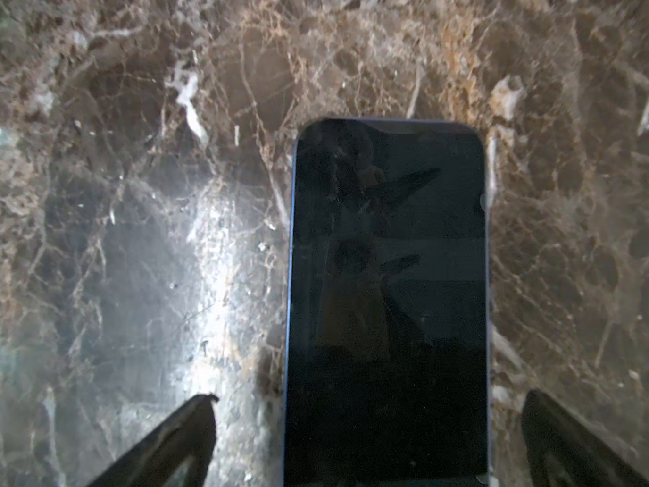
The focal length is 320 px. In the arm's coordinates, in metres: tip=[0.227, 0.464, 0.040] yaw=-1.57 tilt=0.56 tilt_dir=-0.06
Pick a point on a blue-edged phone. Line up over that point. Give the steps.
Blue-edged phone: at (385, 436)
Where the gripper would land: (362, 380)
Gap right in the image ≈ 0.009 m
Gap up in the image ≈ -0.019 m
Image right, in the arm's axes = (cos(yaw), sin(yaw)) = (cos(-1.57), sin(-1.57)) = (0.001, -1.000)
Image up, in the arm's axes = (-sin(yaw), cos(yaw)) = (1.000, 0.001)
Move = gap right · image right + gap up · image up = 0.009 · (0.001, -1.000) + (-0.019) · (1.000, 0.001) = (-0.019, -0.009) m
Goal = tip + move = (0.227, 0.464) + (-0.019, -0.009) = (0.208, 0.455) m
Distance to move = √((-0.019)² + (-0.009)²) = 0.021 m
Lined up before moving (within 0.02 m)? 0.021 ≥ 0.02, so no
